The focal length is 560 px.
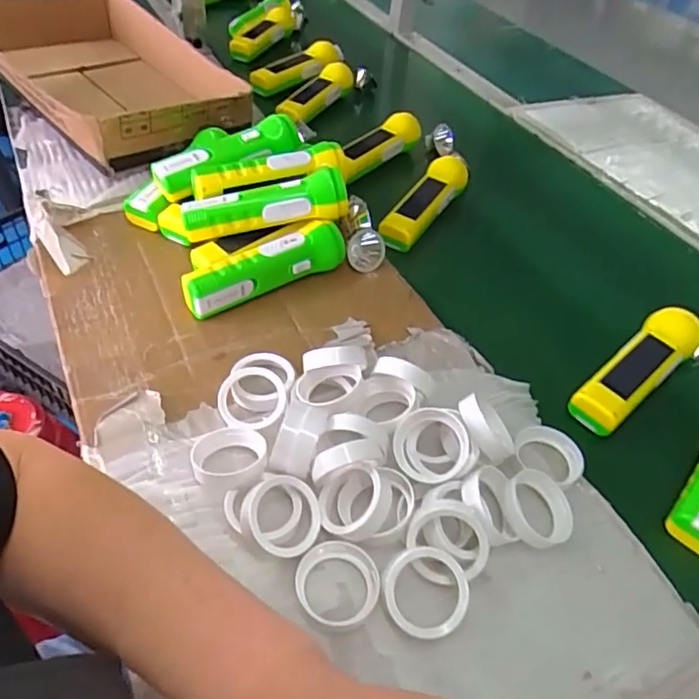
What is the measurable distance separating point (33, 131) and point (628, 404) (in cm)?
71.3

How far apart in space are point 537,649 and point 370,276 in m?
0.35

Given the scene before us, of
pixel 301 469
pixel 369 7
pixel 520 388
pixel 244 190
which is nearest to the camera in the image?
pixel 301 469

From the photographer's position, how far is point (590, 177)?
70.4cm

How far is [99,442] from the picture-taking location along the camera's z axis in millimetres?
422

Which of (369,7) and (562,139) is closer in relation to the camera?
(562,139)

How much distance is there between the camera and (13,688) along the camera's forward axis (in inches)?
7.18

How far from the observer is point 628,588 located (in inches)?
14.51

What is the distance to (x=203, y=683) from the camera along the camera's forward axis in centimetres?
23.7

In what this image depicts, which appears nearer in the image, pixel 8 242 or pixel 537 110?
pixel 537 110

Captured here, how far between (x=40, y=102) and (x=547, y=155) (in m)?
0.62

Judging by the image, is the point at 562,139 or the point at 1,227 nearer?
the point at 562,139

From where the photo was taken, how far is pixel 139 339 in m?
0.50

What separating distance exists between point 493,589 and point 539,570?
0.117 feet

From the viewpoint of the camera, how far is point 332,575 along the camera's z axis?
0.37 metres

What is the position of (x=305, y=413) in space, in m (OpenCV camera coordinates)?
(-0.031, 0.045, 0.394)

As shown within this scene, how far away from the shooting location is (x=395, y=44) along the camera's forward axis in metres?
0.93

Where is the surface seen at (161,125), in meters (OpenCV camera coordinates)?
(-0.205, -0.244, 0.611)

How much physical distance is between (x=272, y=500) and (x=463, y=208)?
1.734ft

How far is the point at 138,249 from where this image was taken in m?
0.58

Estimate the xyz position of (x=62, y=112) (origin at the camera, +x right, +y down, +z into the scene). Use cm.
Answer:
(-31.1, -25.7, 61.0)

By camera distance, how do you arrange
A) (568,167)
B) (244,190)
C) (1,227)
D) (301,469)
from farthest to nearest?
(1,227) → (568,167) → (244,190) → (301,469)

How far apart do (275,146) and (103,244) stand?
0.665 ft
